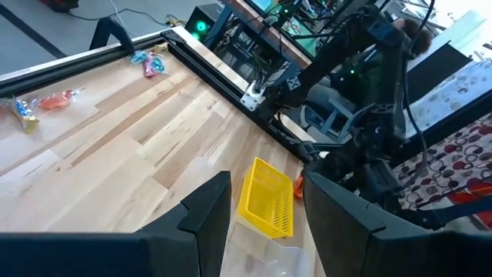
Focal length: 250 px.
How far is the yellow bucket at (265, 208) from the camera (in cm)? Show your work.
Actual size ≈ 15.8 cm
Edges: (265, 162), (265, 234)
Size in the image = 234 - 162 = 72 px
Depth = focal length × actual size / size in the image = 250 × 15.8 / 72 = 54.9 cm
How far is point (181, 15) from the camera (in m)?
2.914
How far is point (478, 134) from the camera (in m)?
2.424
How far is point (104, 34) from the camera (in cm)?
59.3
